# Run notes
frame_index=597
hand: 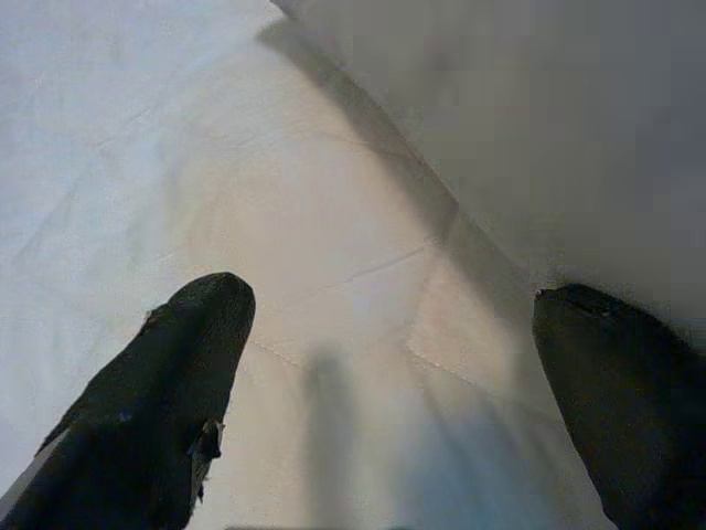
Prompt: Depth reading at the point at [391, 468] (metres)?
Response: 0.167

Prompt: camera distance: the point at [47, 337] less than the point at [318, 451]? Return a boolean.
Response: false

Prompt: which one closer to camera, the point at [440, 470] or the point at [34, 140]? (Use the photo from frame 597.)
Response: point at [440, 470]

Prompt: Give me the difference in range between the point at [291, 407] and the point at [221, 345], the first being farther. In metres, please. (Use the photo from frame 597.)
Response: 0.101

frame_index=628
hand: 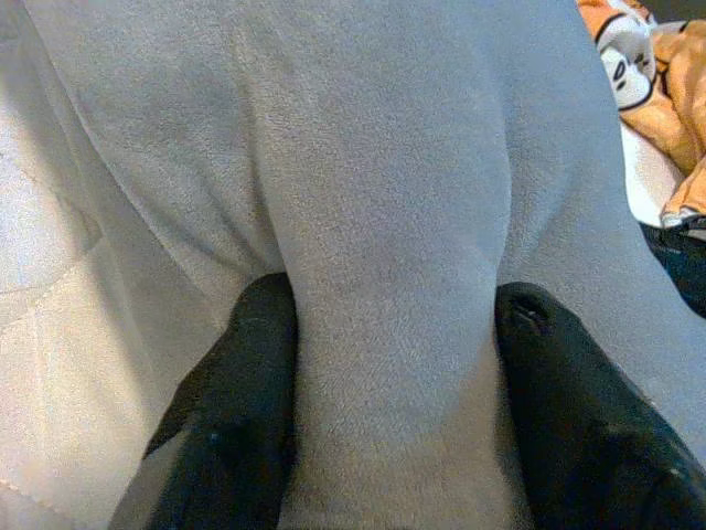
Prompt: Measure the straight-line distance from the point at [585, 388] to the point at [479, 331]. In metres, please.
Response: 0.019

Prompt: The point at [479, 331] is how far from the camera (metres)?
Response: 0.079

